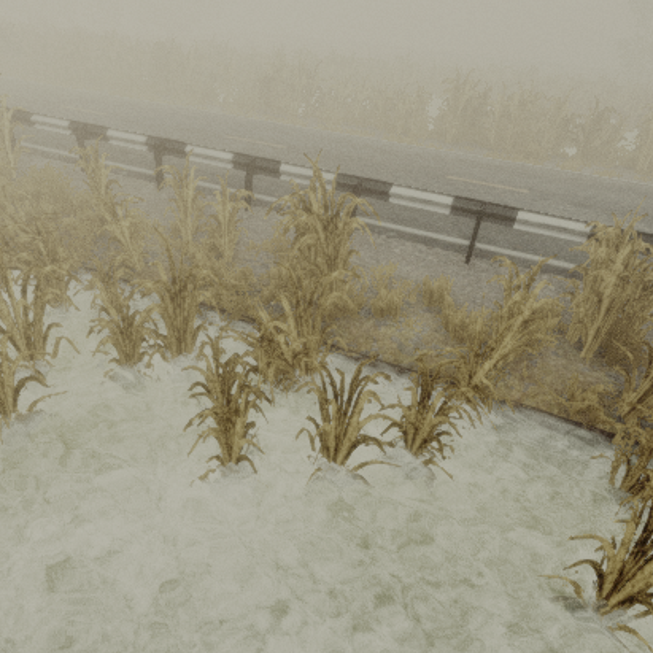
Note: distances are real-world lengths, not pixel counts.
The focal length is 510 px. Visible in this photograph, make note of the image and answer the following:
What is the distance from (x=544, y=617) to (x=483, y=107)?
1656 centimetres

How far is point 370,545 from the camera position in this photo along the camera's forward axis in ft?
14.8

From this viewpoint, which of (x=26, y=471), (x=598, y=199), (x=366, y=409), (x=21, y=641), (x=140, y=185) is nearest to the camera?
(x=21, y=641)

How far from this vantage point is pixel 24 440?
4788 millimetres

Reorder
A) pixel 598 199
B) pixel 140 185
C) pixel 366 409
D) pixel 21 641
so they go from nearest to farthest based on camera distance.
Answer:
pixel 21 641, pixel 366 409, pixel 140 185, pixel 598 199

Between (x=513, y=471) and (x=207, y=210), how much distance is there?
679cm

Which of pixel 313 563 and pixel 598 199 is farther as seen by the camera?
pixel 598 199

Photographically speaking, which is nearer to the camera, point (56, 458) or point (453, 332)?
point (56, 458)

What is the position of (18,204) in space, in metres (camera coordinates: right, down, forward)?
(-4.62, -1.82, 7.38)

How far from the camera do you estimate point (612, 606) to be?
143 inches

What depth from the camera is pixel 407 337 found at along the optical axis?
626 cm

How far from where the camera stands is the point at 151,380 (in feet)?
20.2

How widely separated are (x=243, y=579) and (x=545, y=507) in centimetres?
304

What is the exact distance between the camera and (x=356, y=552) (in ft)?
14.6

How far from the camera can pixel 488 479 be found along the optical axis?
5.34 metres

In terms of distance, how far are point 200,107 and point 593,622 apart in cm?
1926

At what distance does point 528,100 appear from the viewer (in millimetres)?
15889

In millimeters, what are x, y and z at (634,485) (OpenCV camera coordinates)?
(2670, 1398, 4576)

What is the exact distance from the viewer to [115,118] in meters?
14.3

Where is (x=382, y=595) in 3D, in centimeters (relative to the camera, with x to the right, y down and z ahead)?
(45, 222, 413)

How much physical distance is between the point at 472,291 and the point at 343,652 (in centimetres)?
516

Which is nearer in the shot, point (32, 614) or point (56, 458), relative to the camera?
point (32, 614)
